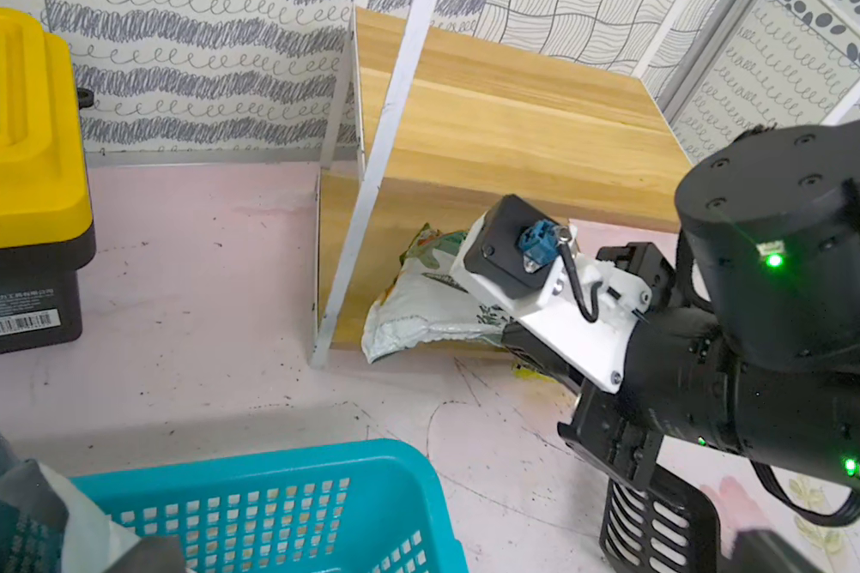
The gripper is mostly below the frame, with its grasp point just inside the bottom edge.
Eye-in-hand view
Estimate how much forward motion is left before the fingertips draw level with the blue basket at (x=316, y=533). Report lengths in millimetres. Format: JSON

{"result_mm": 192}

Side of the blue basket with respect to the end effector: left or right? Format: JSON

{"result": "left"}

